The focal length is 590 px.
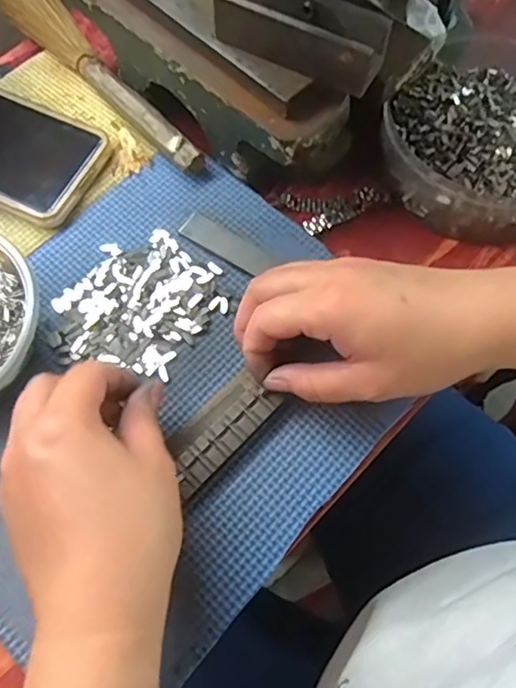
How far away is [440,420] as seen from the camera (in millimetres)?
452

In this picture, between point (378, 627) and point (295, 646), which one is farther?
point (295, 646)

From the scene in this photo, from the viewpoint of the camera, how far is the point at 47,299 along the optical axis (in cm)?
35.6

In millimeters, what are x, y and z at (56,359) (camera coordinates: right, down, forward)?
(-117, 9, 342)

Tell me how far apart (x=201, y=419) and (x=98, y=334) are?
7.9cm

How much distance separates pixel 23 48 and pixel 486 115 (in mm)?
344

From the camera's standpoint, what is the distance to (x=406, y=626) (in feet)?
1.129

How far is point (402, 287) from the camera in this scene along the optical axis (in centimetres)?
27.4

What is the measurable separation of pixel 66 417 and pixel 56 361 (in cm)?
11.0

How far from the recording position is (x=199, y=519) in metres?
0.305

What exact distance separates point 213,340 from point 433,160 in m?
0.182

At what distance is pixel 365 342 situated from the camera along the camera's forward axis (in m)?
0.274

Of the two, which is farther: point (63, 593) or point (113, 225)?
point (113, 225)

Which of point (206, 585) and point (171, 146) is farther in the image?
point (171, 146)

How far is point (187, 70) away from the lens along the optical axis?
345 millimetres

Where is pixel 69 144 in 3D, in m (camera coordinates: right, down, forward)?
(-0.125, -0.132, 0.390)

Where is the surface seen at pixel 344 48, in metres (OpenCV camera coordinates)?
(0.043, -0.148, 0.297)

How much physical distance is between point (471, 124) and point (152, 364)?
24.7 centimetres

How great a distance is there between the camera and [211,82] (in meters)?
0.340

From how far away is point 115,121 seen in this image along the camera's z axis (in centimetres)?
41.2

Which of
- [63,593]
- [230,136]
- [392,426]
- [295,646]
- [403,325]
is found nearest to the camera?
[63,593]

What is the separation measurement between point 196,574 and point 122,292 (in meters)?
0.163

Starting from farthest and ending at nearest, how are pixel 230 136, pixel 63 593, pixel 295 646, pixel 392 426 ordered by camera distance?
pixel 295 646 > pixel 230 136 > pixel 392 426 > pixel 63 593
